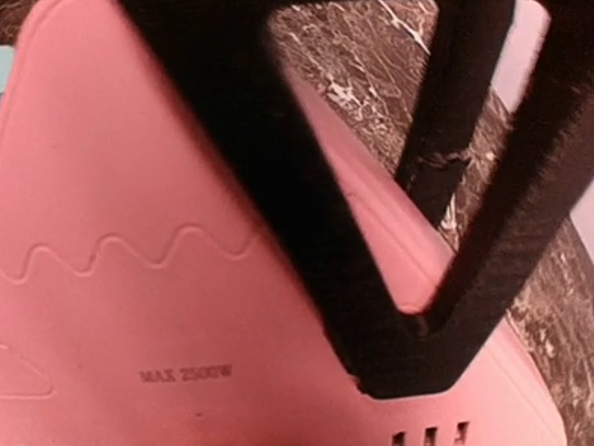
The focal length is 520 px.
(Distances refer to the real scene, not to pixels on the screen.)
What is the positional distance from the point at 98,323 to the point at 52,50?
42mm

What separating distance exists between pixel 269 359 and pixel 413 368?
23 mm

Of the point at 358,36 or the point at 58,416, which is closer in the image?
the point at 58,416

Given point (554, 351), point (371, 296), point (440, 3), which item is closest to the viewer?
point (371, 296)

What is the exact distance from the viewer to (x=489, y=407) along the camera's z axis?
8.8cm

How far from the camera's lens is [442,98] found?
3.72 inches

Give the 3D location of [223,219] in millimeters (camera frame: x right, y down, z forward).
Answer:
(-10, -1, 69)

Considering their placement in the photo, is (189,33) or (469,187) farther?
(469,187)

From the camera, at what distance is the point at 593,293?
474 millimetres

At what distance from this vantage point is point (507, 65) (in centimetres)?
52.7

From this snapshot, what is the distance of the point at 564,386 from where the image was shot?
1.256ft

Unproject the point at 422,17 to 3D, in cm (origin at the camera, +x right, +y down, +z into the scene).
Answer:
(13.6, -21.3, 50.4)

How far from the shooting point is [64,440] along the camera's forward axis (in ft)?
0.283

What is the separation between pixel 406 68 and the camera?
0.434 metres

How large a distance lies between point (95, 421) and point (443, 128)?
0.085m

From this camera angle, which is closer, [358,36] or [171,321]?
[171,321]

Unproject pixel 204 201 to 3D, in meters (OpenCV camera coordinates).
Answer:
(-0.012, -0.003, 0.068)

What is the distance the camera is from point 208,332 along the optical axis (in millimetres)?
77

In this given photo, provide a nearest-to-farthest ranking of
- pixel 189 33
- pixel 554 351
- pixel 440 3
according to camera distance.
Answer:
pixel 189 33 → pixel 440 3 → pixel 554 351

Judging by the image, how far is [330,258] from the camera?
0.063 meters

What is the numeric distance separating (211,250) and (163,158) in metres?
0.015
